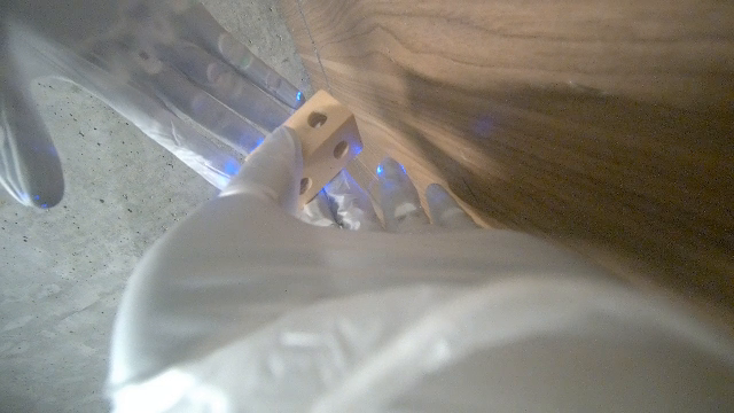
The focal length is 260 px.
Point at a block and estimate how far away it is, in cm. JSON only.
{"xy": [321, 145], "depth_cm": 12.2}
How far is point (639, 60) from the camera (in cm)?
7.0
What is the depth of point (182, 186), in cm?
68.2
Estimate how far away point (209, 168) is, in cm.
16.7
